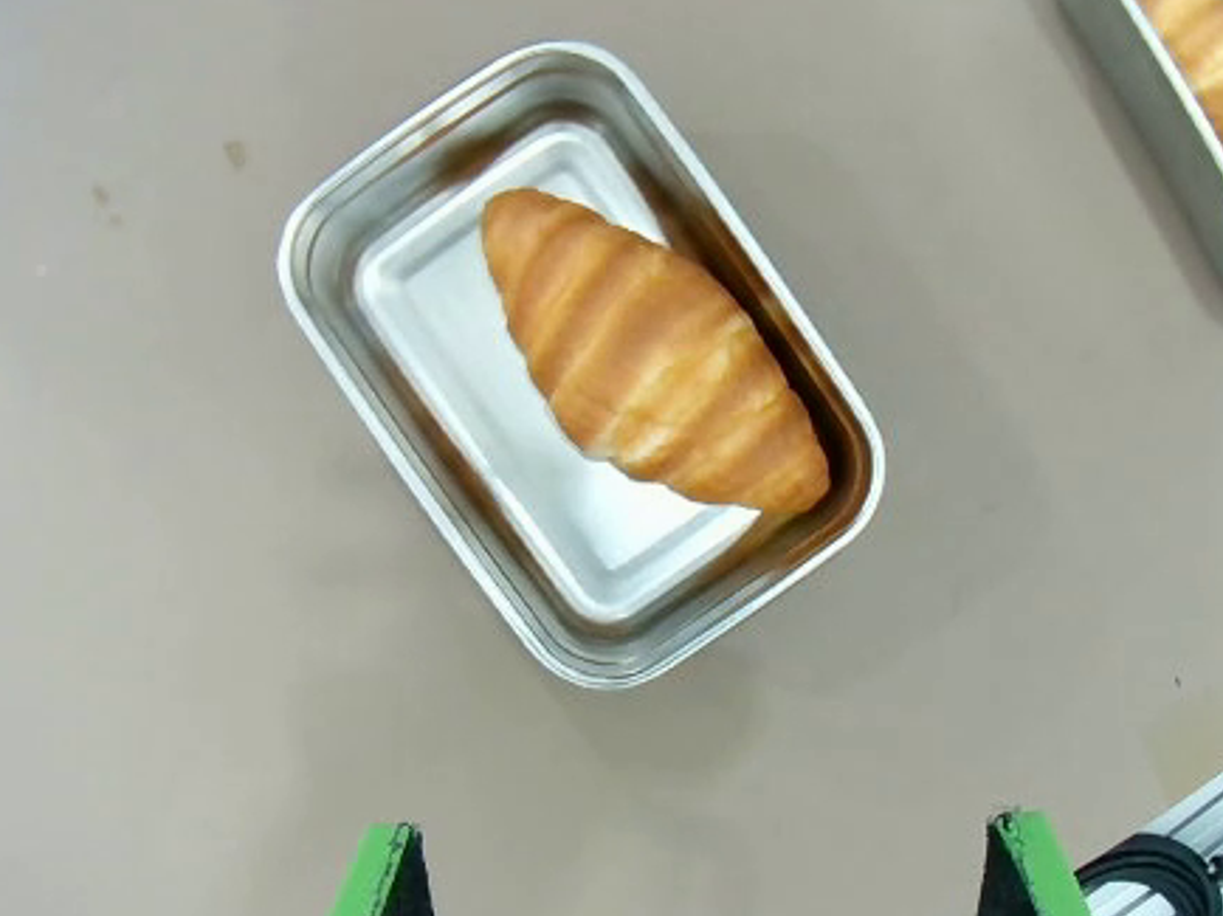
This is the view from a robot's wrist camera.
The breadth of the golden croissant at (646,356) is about 7cm.
